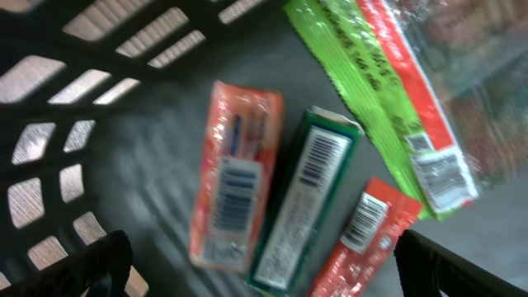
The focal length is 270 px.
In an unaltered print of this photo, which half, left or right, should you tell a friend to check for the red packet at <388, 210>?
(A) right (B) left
(A) right
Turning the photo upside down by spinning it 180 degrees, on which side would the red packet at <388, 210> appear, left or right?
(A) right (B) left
(B) left
